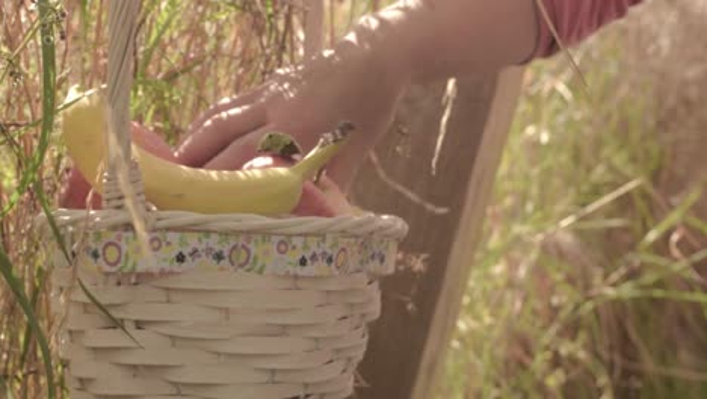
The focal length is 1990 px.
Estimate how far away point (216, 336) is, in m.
1.272
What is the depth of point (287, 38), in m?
1.635
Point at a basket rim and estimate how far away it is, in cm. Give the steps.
Location: (237, 224)
Endpoints: (38, 218), (407, 227)
Size in the image = √((407 − 38)² + (227 − 218)²) = 369 px
True size ≈ 23.0 cm
Distance from the camera = focal length × true size / size in the image = 1990 × 23.0 / 369 = 124.0 cm
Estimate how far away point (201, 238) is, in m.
1.253
